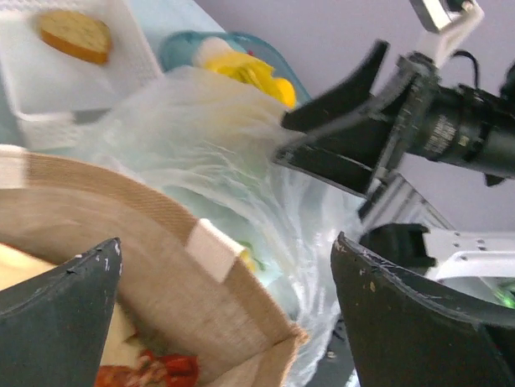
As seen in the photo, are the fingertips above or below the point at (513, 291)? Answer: above
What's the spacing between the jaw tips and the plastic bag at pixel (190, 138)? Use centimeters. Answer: 24.9 cm
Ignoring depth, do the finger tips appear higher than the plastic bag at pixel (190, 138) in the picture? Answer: no
